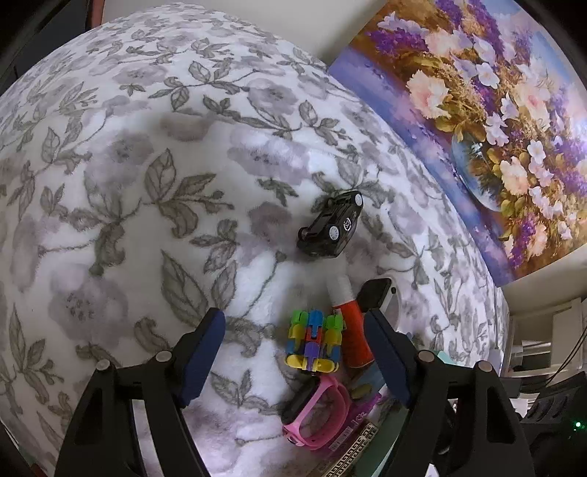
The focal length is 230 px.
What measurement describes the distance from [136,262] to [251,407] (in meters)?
0.130

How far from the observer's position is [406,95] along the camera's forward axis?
26.0cm

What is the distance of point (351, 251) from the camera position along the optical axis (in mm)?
201

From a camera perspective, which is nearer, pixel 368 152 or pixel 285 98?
pixel 285 98

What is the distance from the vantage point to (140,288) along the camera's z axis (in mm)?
124

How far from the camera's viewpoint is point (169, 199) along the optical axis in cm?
14.7

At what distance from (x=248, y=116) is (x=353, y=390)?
271 millimetres

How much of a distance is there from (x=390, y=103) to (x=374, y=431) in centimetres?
43.7

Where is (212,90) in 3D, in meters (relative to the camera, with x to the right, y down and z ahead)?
(-0.087, -0.178, 0.189)

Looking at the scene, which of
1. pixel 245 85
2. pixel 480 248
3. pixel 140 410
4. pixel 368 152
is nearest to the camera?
pixel 140 410

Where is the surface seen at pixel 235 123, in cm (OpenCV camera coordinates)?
(-5.5, -12.5, 18.9)

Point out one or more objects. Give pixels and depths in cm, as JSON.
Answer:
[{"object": "multicolour block toy", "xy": [314, 341], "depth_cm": 13.2}]

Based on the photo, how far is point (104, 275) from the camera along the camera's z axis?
114 millimetres

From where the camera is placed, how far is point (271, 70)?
237mm

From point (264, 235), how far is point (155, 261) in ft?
0.273

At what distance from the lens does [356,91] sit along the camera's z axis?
29.6cm

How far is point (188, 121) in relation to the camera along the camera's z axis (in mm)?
157

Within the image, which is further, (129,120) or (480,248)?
(480,248)
